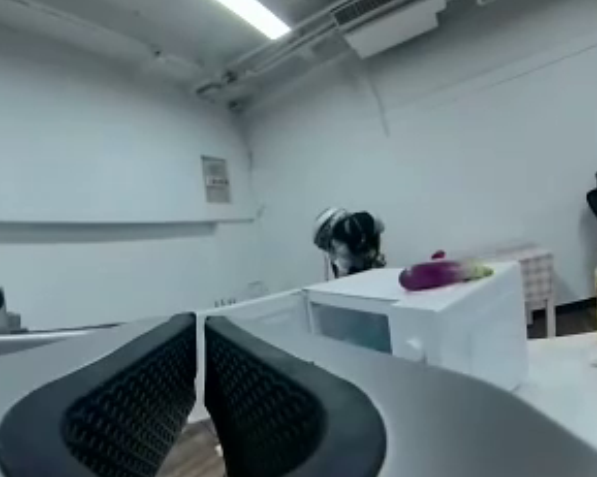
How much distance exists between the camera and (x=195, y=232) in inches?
122.44

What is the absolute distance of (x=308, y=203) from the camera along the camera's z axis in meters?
3.638

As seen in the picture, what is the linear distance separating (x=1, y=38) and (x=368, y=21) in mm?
3188

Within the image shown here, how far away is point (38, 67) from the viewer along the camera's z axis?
1.629 meters

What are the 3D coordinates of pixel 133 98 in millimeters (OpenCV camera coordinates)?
(-1529, -1310, 2453)

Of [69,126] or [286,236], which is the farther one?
[286,236]

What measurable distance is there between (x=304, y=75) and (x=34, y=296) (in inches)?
139.61

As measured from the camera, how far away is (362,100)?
3223 mm

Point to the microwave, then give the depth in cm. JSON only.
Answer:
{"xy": [424, 323], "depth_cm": 49.2}

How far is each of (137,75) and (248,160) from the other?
5.960 feet

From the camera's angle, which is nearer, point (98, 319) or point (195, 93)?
point (98, 319)

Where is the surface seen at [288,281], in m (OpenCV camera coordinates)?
(-0.114, 0.515, 3.839)

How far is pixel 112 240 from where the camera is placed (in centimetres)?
231.3

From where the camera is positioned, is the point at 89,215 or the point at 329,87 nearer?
the point at 89,215

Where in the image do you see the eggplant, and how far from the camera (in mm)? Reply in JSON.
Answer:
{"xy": [436, 275], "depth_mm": 588}

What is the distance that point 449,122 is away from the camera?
9.528 feet

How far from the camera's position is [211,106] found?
11.267ft

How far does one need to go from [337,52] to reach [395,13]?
3.127 ft

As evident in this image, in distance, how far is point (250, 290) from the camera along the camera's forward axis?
3.786 meters
